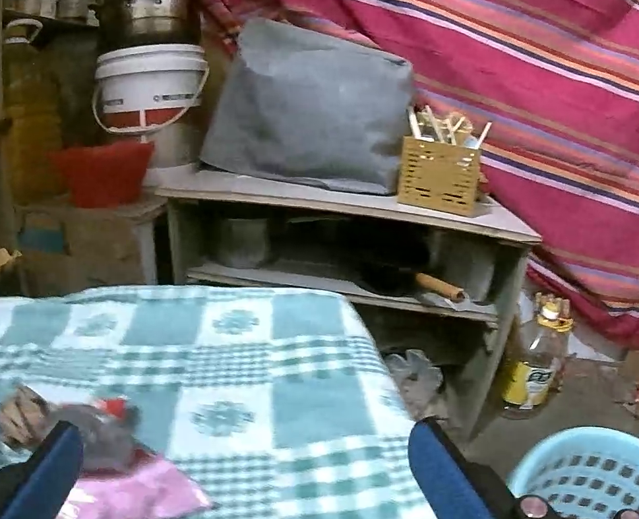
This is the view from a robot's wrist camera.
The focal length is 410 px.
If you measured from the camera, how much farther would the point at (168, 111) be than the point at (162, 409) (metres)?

0.612 m.

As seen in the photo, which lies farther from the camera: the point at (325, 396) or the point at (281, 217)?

The point at (281, 217).

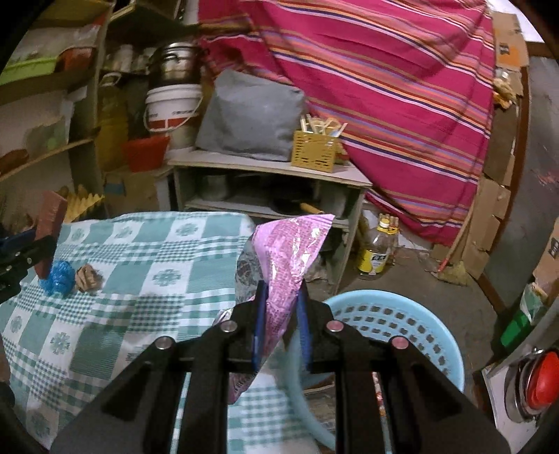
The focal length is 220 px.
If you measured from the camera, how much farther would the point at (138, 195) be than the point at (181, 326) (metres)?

0.455 m.

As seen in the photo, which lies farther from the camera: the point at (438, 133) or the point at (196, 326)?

The point at (438, 133).

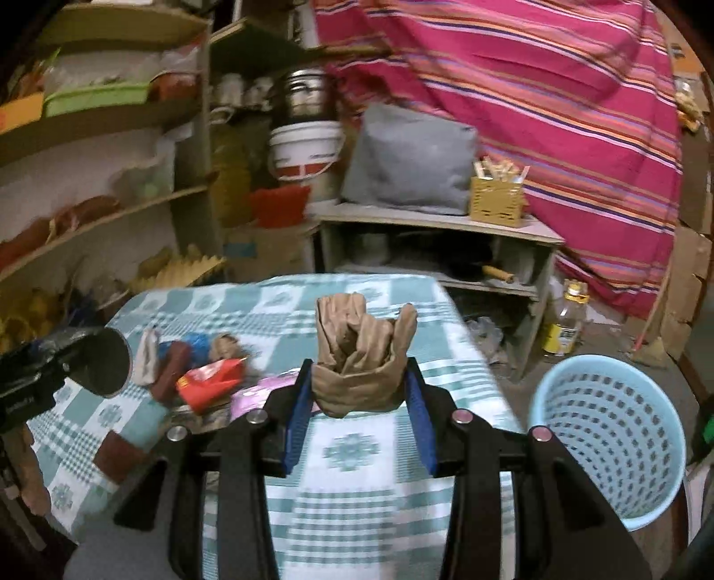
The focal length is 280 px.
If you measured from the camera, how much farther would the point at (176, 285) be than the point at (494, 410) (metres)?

0.450 m.

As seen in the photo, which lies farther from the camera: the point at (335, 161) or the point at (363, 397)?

The point at (335, 161).

